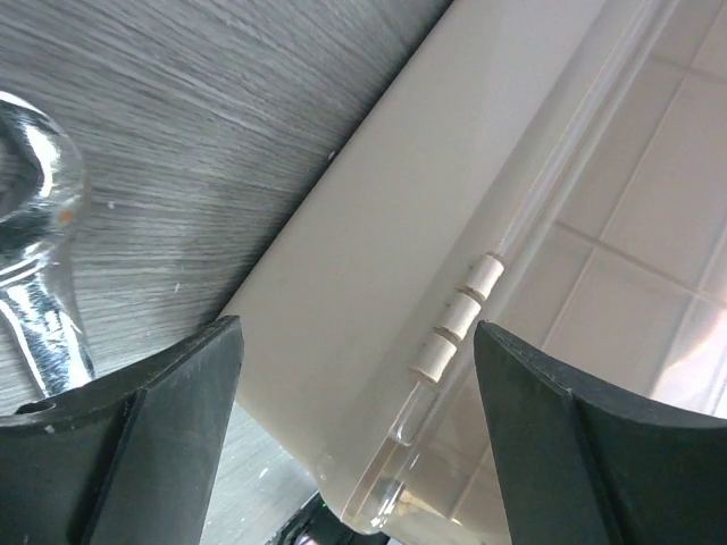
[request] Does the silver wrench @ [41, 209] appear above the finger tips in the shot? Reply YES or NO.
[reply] YES.
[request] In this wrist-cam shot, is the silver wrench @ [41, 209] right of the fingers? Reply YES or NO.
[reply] NO
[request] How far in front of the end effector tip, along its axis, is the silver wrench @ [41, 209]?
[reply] Depth-wise, along the approach, the silver wrench @ [41, 209] lies in front of the fingers by 0.009 m.
